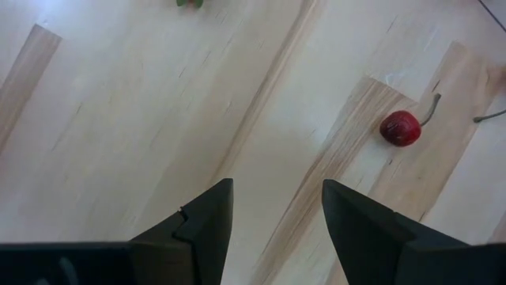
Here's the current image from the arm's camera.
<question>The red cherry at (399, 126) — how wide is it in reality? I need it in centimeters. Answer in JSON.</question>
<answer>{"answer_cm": 2.2}</answer>
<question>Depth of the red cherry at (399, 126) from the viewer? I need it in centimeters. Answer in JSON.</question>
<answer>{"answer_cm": 15.9}</answer>
